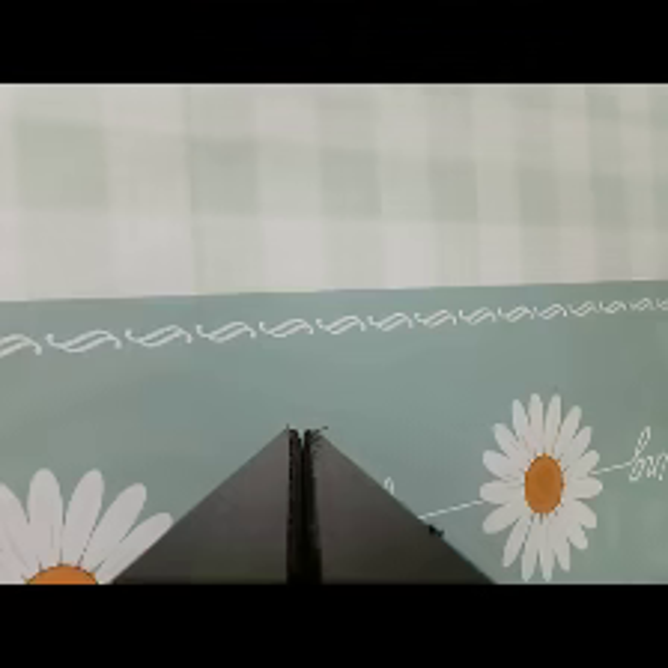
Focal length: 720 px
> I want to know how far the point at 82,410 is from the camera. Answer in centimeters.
The point at 82,410 is at a depth of 31.1 centimeters.
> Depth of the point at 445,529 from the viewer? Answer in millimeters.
The distance between the lens and the point at 445,529 is 425 millimeters.
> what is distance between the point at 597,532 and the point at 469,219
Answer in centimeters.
The distance of the point at 597,532 from the point at 469,219 is about 24.0 centimeters.
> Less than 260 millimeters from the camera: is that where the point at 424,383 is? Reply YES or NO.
NO
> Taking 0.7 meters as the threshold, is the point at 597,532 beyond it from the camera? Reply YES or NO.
NO
